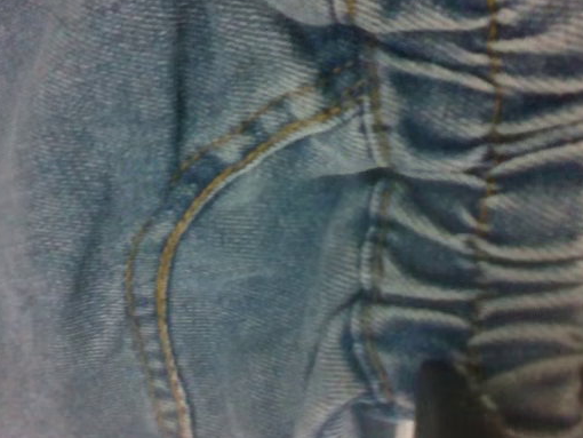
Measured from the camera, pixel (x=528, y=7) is 10.8 cm away.
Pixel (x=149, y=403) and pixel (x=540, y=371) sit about 9.2 cm from each other.
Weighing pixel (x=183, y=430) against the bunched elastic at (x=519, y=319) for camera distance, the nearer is the bunched elastic at (x=519, y=319).
